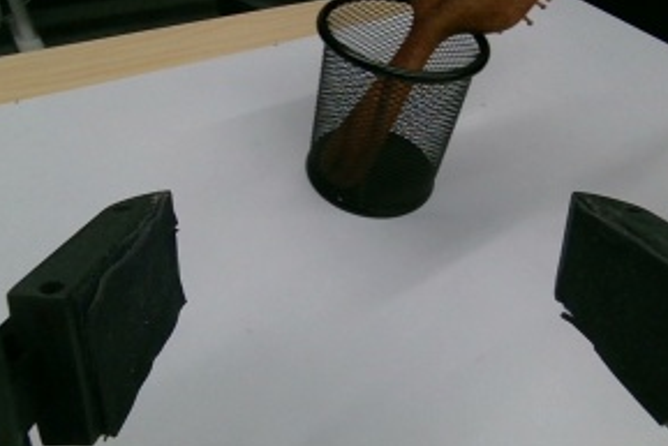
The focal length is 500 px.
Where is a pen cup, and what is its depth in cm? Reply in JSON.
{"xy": [387, 112], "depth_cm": 24.8}
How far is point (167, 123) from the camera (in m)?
0.336
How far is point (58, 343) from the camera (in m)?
0.067
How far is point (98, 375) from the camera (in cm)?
7.1
